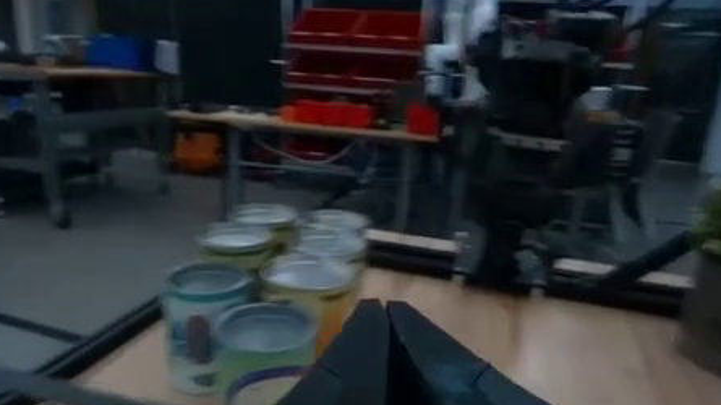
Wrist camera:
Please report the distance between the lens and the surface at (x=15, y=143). approximately 3.56 m
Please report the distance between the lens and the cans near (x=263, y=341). approximately 0.32 m
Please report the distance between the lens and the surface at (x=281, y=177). approximately 3.96 m
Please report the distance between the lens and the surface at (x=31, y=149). approximately 3.58 m
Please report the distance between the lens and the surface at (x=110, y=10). approximately 4.35 m
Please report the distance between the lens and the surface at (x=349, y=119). approximately 3.22 m
